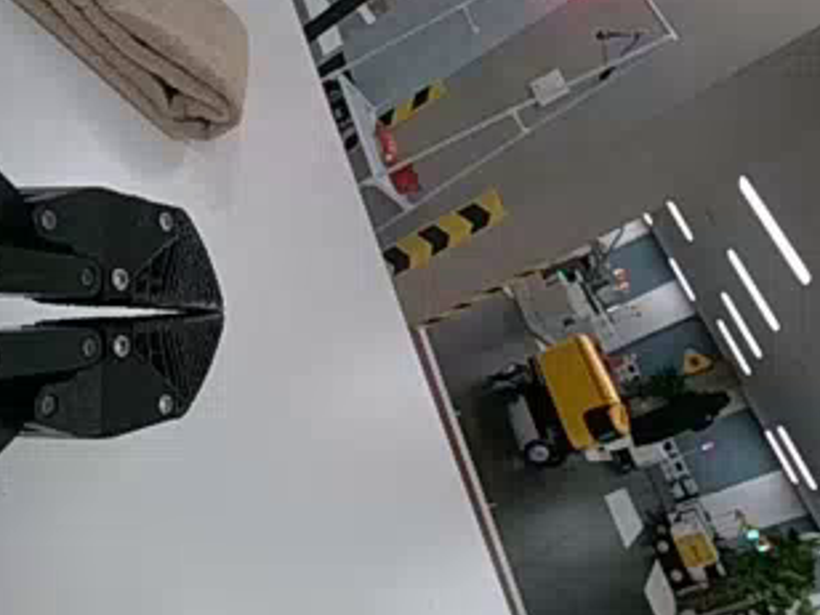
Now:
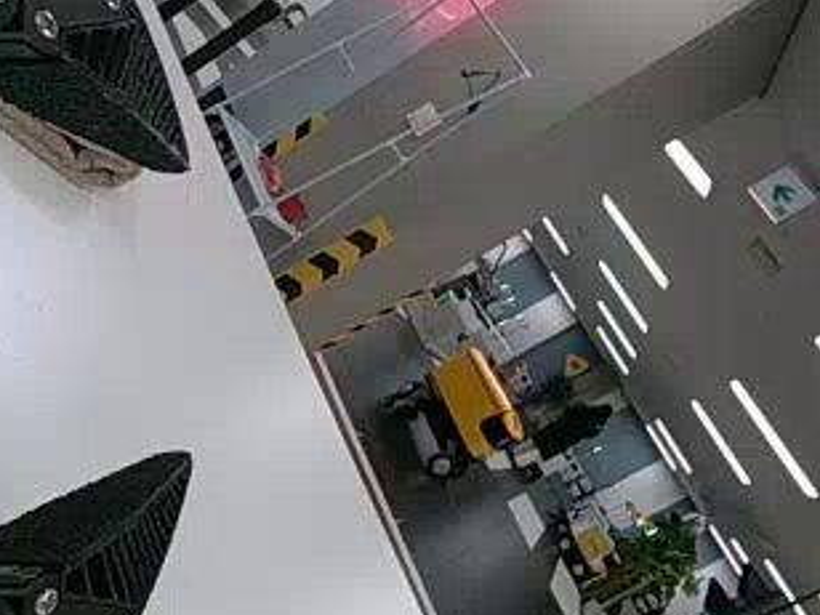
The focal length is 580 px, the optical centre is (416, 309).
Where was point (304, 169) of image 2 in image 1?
[420, 138]
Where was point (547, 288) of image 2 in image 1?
[664, 276]
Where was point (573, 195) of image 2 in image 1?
[709, 176]
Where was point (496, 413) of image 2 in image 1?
[602, 405]
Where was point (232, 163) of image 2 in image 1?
[348, 131]
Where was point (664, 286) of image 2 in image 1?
[805, 282]
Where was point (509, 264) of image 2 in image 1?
[625, 248]
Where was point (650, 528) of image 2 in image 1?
[763, 543]
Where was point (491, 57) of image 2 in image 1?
[632, 16]
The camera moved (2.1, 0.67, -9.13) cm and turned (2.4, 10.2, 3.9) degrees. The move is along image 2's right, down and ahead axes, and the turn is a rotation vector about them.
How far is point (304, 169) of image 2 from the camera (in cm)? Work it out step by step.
Same point in image 1: (420, 138)
Lens distortion: small
Without the rotation = (420, 138) rotated by (-2.4, -10.2, -3.9) degrees = (305, 165)
Shift in y = 165 - 169 = -4 px, too small to triangulate
Depth ≈ 259.2 cm
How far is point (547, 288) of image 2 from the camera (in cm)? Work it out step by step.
Same point in image 1: (664, 276)
Lens distortion: small
Without the rotation = (664, 276) rotated by (-2.4, -10.2, -3.9) degrees = (547, 289)
Shift in y = 289 - 288 = 1 px, too small to triangulate
Depth ≈ 1043.0 cm
